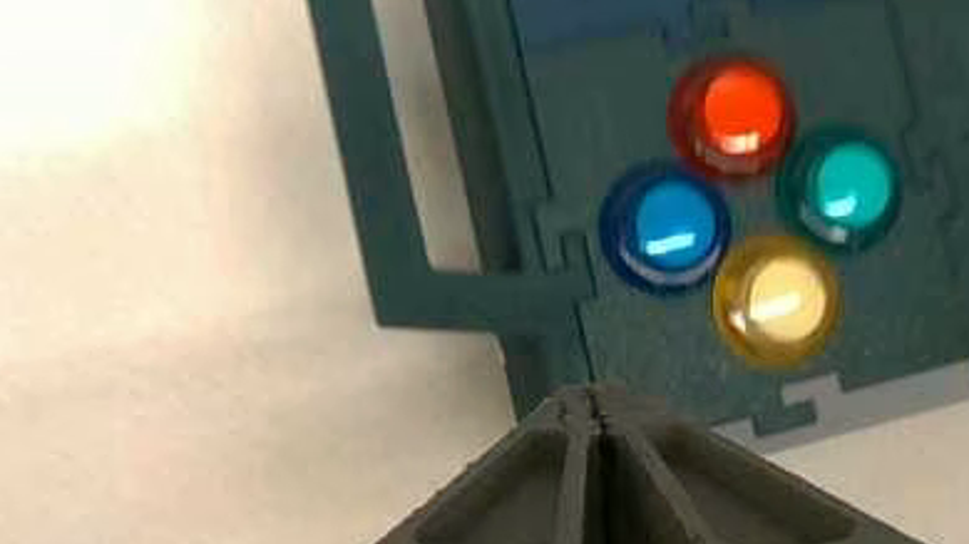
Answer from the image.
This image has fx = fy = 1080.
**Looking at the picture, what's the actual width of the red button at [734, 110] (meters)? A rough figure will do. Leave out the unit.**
0.03

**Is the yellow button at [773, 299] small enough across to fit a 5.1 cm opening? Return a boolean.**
True

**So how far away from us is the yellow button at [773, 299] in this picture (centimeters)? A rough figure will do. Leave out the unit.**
26

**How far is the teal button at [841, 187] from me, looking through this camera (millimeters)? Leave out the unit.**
269

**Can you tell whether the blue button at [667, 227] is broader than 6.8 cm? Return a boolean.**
False

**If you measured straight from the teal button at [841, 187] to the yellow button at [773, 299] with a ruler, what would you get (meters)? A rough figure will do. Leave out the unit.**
0.03

